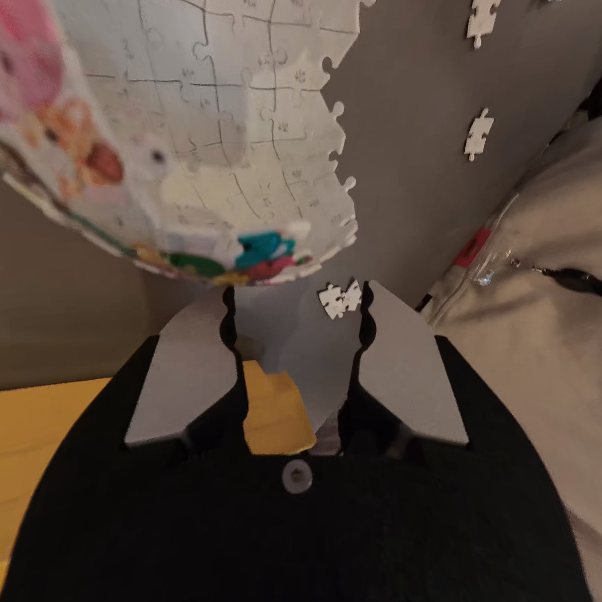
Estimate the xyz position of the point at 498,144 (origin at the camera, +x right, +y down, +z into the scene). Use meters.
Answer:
(0.200, -0.159, 0.257)

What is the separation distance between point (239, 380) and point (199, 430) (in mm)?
16

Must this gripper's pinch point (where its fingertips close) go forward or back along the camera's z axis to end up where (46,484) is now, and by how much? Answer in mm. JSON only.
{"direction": "back", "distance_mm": 92}

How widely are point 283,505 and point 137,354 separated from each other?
0.064 m

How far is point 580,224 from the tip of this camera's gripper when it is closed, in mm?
333

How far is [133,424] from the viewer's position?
0.203 feet

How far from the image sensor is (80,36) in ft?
0.281

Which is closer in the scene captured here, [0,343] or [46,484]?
[46,484]

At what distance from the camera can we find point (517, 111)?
24.4cm

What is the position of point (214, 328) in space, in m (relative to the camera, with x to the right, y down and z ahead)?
(-0.032, 0.010, 0.092)

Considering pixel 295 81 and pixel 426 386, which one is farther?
pixel 295 81

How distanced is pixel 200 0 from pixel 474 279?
0.362 m

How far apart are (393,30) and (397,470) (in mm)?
230

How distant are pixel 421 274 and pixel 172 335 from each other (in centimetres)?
30.2

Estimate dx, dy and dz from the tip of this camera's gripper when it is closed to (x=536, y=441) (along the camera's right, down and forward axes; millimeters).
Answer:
(267, 168, 141)

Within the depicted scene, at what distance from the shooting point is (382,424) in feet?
0.217

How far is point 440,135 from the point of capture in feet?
0.708

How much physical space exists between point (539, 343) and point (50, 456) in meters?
0.427

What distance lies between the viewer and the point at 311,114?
122 mm

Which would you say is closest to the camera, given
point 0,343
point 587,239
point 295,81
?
point 295,81

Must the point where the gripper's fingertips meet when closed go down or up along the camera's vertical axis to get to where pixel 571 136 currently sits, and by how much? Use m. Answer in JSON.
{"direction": "up", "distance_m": 0.188}

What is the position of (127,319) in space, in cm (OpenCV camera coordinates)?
(-11.7, 1.3, 17.0)

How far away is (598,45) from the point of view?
25.0 centimetres

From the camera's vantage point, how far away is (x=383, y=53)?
0.526 ft

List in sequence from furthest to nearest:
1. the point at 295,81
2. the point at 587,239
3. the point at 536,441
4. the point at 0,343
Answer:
the point at 536,441 → the point at 587,239 → the point at 0,343 → the point at 295,81

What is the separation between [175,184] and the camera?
10.4 cm

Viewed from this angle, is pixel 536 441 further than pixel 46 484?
Yes
